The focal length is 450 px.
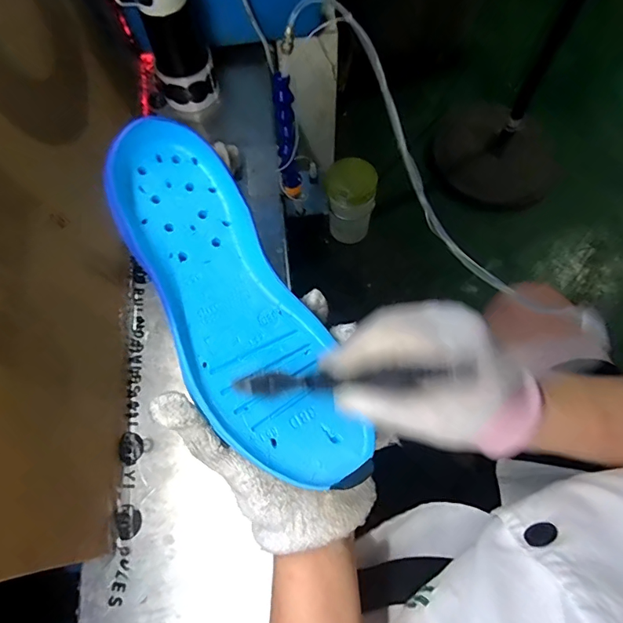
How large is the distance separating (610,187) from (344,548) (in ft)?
4.463

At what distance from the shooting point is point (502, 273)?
1.305m

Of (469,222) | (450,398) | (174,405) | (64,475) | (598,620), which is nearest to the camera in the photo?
(598,620)

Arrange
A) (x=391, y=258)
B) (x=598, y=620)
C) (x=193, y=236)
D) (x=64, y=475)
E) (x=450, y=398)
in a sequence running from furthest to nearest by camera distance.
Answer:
(x=391, y=258)
(x=64, y=475)
(x=193, y=236)
(x=450, y=398)
(x=598, y=620)

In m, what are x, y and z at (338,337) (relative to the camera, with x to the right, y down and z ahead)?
(0.019, 0.018, 0.309)

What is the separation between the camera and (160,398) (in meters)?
0.276

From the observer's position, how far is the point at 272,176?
2.050 ft

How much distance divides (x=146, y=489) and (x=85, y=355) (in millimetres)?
158

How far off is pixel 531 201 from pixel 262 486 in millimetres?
1350

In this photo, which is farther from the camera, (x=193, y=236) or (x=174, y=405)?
(x=193, y=236)

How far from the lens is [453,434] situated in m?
0.258

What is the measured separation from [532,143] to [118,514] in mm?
1331

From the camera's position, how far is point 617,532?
0.225m

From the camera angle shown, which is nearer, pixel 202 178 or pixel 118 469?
pixel 202 178

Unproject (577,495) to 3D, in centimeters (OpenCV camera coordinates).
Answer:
(15.3, 10.6, 25.9)

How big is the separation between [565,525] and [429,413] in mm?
91

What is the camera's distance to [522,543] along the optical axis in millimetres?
243

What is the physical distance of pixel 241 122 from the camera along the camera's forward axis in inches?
26.04

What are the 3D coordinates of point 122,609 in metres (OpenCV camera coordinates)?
(-0.184, 0.290, 0.436)

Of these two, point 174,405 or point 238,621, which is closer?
point 174,405

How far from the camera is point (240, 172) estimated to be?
2.038ft

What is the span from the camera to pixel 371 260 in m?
1.210

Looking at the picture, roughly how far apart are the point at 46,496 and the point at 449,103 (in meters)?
1.321
